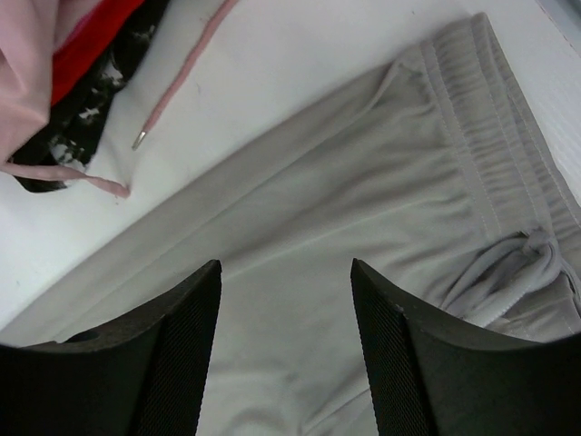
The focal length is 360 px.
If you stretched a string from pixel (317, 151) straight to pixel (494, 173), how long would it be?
About 10.4 cm apart.
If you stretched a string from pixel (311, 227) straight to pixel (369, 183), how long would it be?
About 4.8 cm apart.
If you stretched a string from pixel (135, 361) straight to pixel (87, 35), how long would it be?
About 19.5 cm apart.
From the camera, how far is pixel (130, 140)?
Roughly 26.3 cm.
